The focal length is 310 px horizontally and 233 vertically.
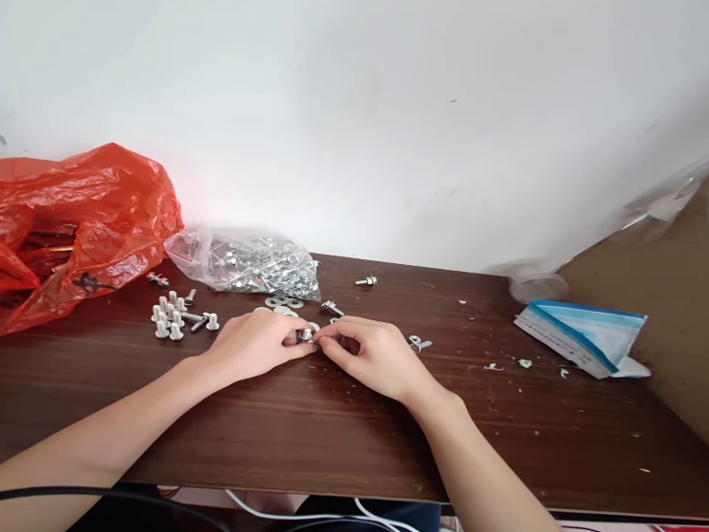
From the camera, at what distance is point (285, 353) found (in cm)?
26.9

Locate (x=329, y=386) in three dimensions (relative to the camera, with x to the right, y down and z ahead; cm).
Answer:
(-2.2, 15.2, 28.3)

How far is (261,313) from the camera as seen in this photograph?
0.876 feet

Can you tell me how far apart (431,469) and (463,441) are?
0.163 ft

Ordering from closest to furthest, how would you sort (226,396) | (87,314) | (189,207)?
(226,396) < (87,314) < (189,207)

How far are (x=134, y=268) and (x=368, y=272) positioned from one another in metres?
0.330

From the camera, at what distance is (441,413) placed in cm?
24.7

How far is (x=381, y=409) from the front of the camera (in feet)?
0.917

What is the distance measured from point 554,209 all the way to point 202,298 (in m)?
0.504

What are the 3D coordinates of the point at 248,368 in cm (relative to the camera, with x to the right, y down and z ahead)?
(-8.5, 11.1, 23.0)

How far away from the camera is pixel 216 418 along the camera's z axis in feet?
0.711

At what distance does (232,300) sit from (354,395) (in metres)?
0.199

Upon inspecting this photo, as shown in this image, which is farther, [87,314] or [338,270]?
[338,270]

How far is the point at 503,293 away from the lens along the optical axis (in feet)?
1.878

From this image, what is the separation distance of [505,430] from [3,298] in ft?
1.743

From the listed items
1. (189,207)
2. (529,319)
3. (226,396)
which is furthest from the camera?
(529,319)

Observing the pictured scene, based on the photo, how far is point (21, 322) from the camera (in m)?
0.211

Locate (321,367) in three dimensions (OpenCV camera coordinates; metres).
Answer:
(-0.031, 0.137, 0.301)

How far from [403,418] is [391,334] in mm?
107

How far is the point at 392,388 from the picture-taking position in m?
0.257

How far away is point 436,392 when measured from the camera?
26.0cm

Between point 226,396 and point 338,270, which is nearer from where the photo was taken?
point 226,396
